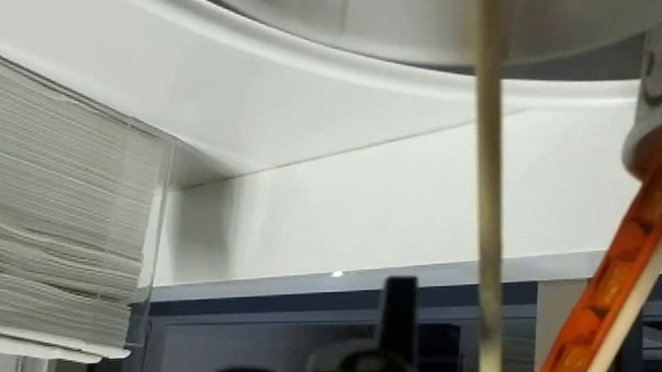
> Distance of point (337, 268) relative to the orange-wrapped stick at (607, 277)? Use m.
Straight line: 0.413 m.
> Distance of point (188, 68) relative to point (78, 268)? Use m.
Straight line: 0.179 m.
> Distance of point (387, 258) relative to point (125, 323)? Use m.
Straight line: 0.214 m.
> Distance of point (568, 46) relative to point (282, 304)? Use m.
Straight line: 0.846 m.
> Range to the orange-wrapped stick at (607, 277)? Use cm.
Looks like 19.8 cm.
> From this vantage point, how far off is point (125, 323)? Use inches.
It's about 23.4 in away.
